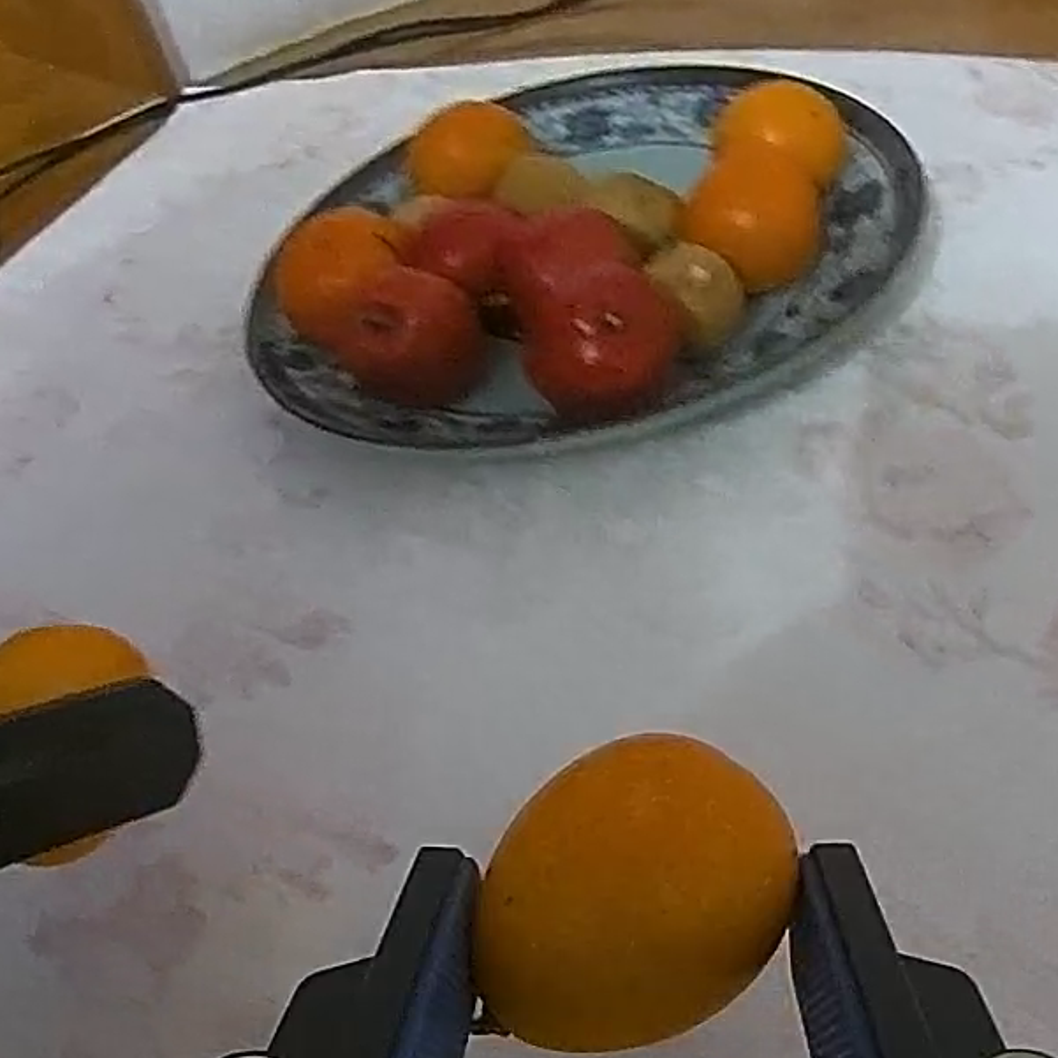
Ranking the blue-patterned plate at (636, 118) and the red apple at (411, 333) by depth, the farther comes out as the blue-patterned plate.
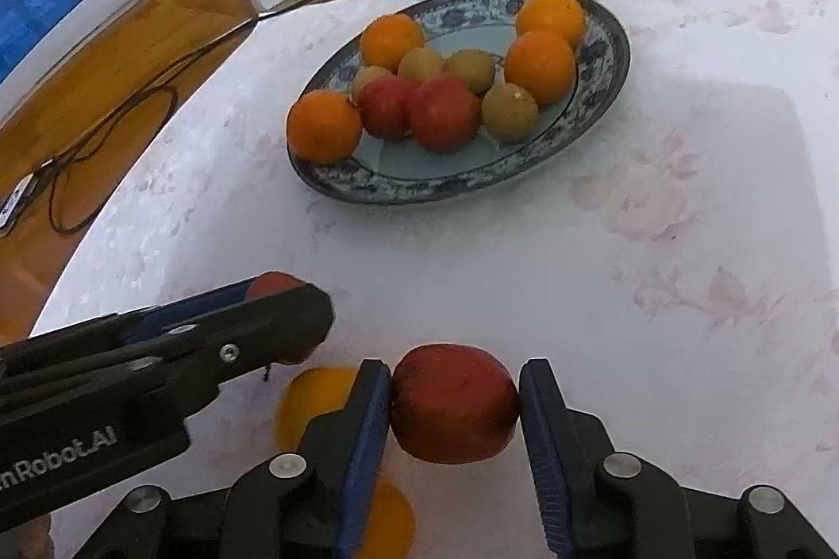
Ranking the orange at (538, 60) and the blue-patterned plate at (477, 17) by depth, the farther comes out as the blue-patterned plate.
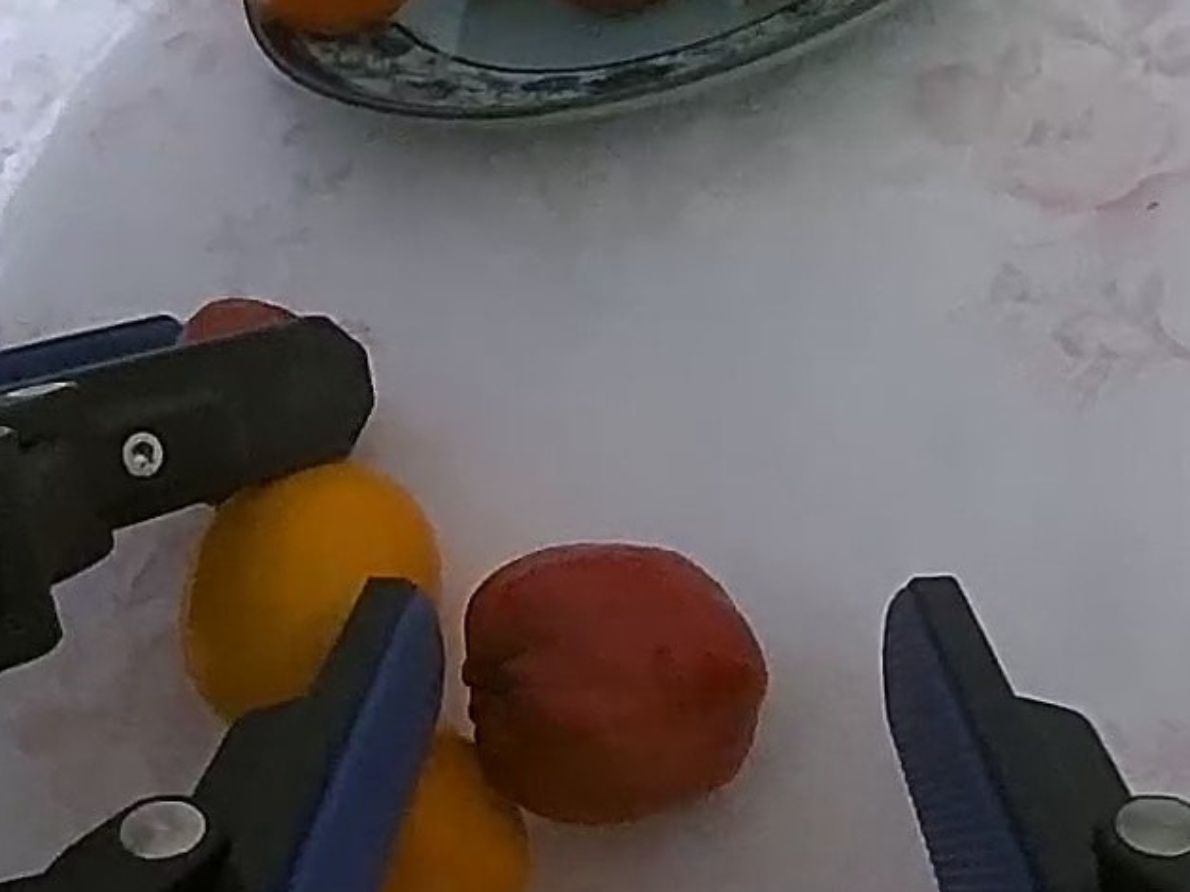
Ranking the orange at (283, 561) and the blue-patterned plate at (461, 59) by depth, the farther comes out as the blue-patterned plate.
